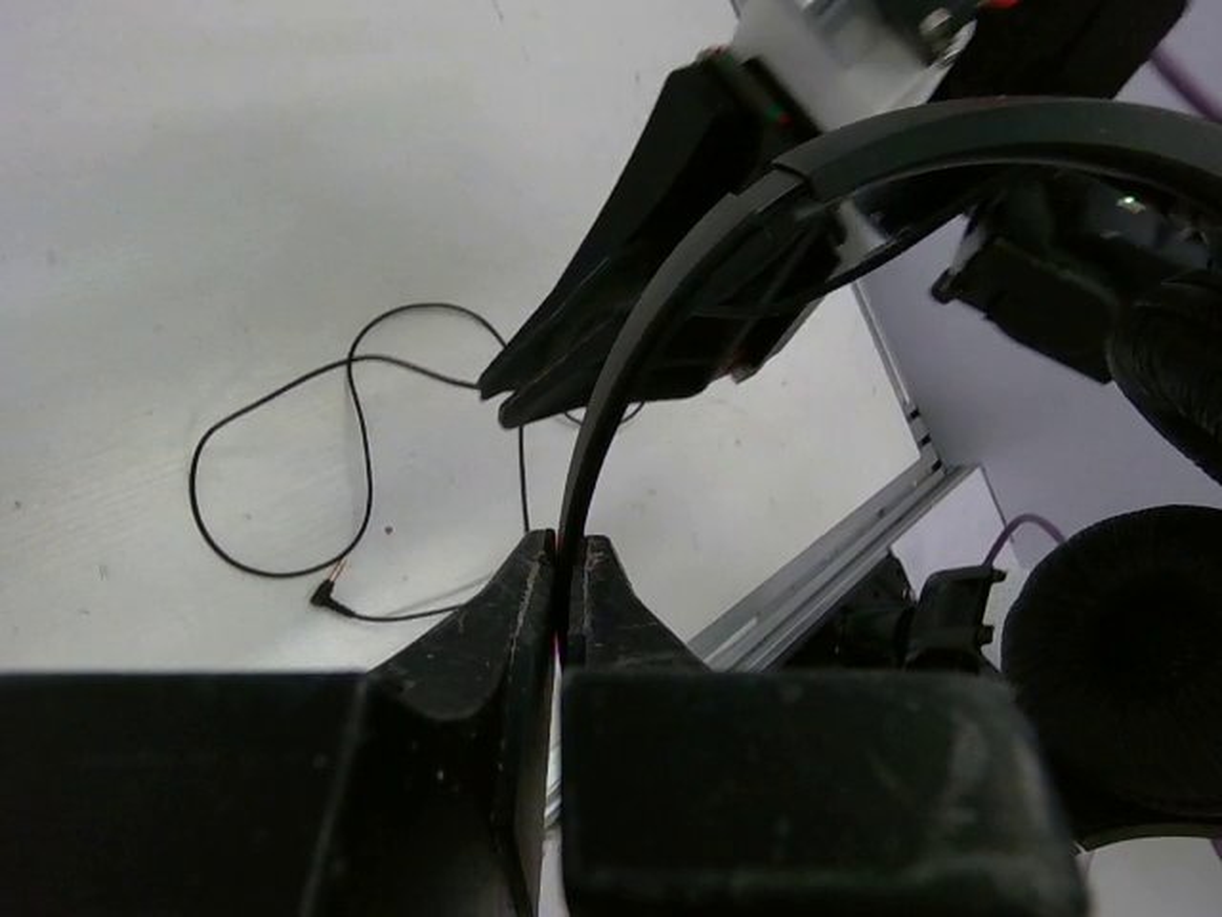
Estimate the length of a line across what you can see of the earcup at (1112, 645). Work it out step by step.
Physical span ≈ 5.6 cm
Edges: (1112, 520), (1112, 791)
Span in pixels = 791 - 520 = 271 px
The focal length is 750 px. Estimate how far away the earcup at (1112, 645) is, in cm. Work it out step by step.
Depth = focal length · physical span / span in pixels = 750 · 5.6 / 271 = 15.5 cm
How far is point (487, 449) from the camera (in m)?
0.466
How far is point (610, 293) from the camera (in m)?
0.245
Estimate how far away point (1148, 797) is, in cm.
14.8
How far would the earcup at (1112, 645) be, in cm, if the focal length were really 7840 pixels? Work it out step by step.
Depth = focal length · physical span / span in pixels = 7840 · 5.6 / 271 = 162.0 cm
